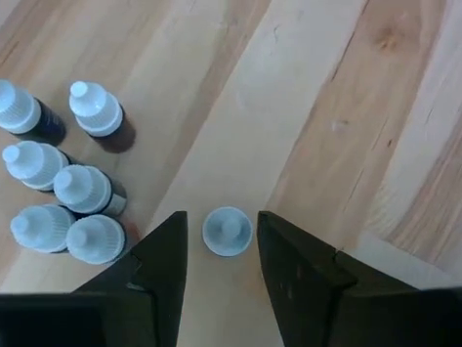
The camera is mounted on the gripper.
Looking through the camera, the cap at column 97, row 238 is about 10.8 cm away.
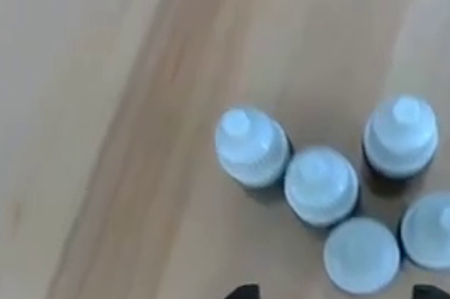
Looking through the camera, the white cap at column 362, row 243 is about 12.4 cm away.
